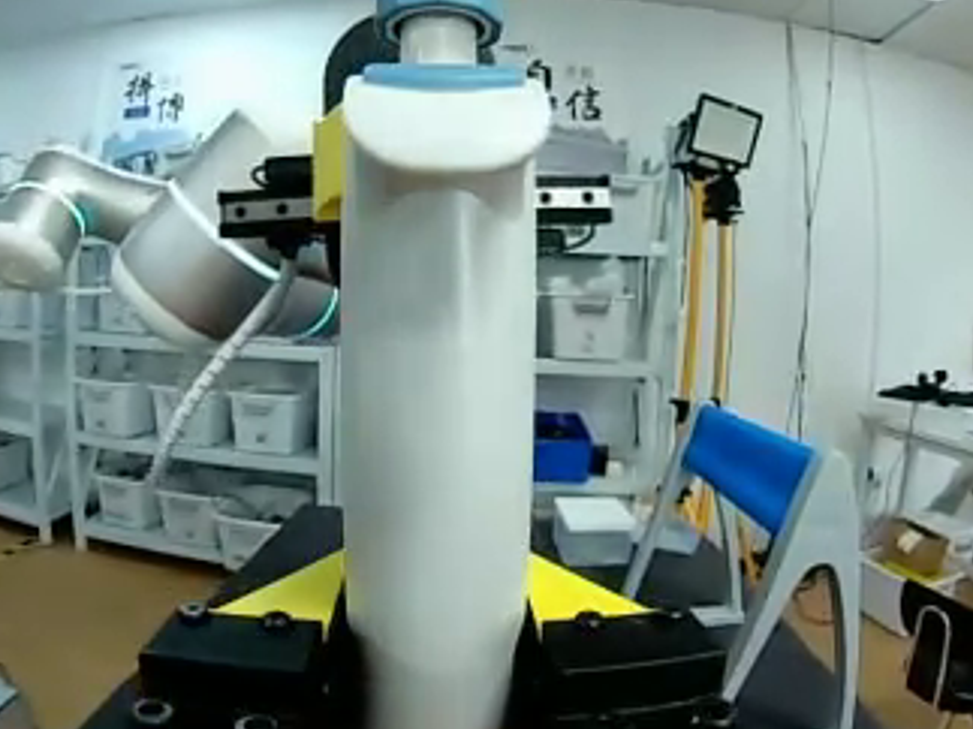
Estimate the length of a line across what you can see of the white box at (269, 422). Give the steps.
True size ≈ 31.5 cm
Endpoints: (232, 421), (313, 424)
Size in the image = sqrt((313 - 232)^2 + (424 - 421)^2) = 81 px
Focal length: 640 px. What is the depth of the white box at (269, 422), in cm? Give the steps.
Depth = focal length * true size / size in the image = 640 * 31.5 / 81 = 248.9 cm
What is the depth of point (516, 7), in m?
2.689
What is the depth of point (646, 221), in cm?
213.2
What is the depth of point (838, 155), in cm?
257.0
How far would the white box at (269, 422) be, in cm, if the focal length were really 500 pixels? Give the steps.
Depth = focal length * true size / size in the image = 500 * 31.5 / 81 = 194.4 cm
